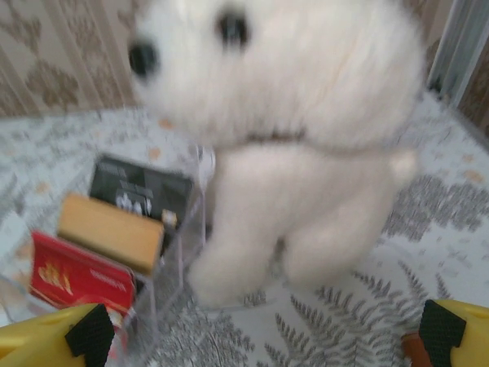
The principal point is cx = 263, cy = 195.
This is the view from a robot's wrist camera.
(1) Camera-frame coordinates of the white plush toy (x right, y up, z forward), in millimetres?
Solution: (10, 33, 143)
